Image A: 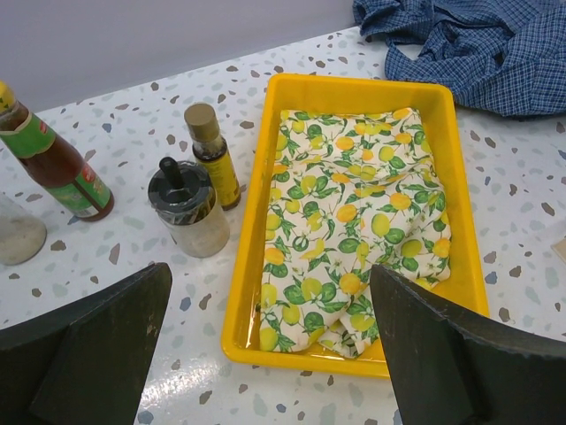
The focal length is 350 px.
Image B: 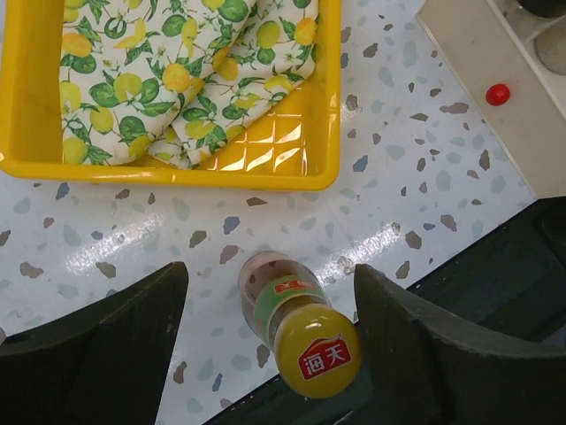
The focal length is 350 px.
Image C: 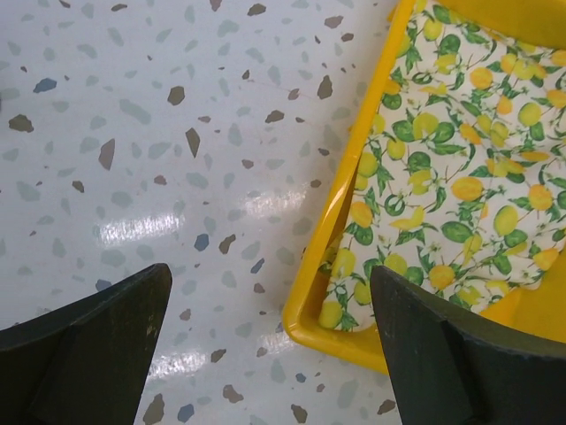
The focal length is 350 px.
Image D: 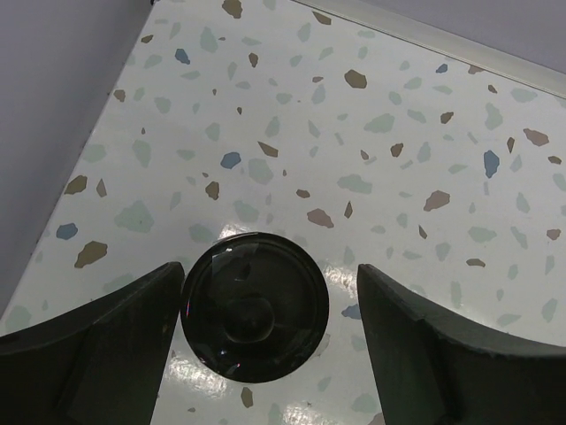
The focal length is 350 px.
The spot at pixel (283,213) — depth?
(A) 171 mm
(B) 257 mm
(B) 257 mm
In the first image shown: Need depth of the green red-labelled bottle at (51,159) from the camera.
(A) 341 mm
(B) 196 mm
(A) 341 mm
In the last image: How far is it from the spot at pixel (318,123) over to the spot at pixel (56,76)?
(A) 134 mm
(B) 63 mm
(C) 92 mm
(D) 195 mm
(D) 195 mm
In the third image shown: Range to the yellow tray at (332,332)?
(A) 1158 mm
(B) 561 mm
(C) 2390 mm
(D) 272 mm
(D) 272 mm
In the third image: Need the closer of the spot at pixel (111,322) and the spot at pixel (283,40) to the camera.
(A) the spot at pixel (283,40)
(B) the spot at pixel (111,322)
(B) the spot at pixel (111,322)
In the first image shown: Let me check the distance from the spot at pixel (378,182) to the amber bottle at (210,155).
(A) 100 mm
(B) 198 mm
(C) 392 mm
(B) 198 mm
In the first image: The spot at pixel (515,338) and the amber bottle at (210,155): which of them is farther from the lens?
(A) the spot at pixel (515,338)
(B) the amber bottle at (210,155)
(B) the amber bottle at (210,155)
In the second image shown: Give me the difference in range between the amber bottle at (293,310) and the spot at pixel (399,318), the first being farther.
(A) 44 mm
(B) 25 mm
(A) 44 mm
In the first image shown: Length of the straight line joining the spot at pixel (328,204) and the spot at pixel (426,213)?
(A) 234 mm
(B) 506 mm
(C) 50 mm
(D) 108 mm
(D) 108 mm
